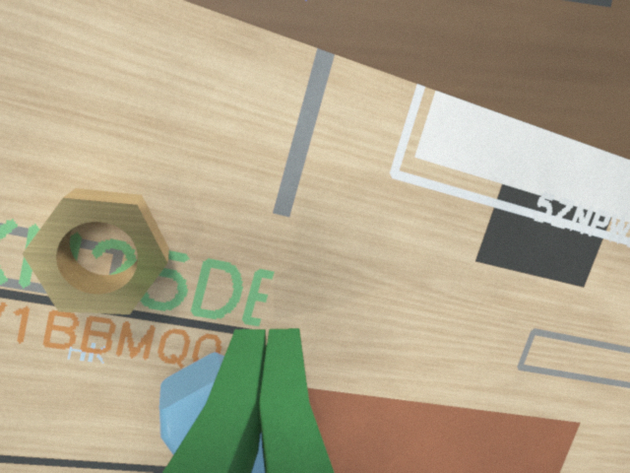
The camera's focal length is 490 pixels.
Q: In this picture, how far from the camera is the nut seen at (82, 282) in centimetres?
A: 11.3 cm
Q: From the camera's point of view, is point (569, 195) more than 30 cm away? Return a boolean.
A: false
Q: Is point (626, 422) in front of point (258, 204), as seen from the camera? Return a boolean.
A: false
